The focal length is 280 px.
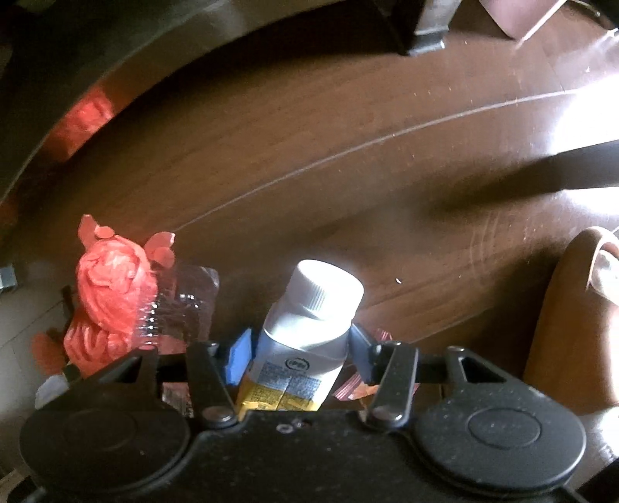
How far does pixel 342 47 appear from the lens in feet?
0.562

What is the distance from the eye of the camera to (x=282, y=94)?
0.598 ft

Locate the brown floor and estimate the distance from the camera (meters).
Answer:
(309, 162), 0.188 meters

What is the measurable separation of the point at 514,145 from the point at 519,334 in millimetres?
154

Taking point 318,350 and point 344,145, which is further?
point 344,145

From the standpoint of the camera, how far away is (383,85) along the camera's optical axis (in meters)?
0.173

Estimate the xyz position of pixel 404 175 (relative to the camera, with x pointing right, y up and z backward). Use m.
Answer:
(0.069, 0.059, -0.181)

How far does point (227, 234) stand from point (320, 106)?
113mm

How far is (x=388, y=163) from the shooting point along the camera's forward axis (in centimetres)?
18.2

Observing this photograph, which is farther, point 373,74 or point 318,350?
point 373,74

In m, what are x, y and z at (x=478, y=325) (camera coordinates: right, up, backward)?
(0.134, -0.049, -0.188)

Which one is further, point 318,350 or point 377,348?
point 318,350

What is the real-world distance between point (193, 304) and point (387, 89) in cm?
21.5

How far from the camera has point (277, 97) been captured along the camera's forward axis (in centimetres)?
18.3

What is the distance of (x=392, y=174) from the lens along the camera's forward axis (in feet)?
0.598

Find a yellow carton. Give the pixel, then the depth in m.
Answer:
(305,336), 0.124 m

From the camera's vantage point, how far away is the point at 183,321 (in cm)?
20.4

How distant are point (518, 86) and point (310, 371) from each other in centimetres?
27.1

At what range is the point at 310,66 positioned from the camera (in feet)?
0.580

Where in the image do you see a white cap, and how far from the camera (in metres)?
[329, 289], 0.119 metres
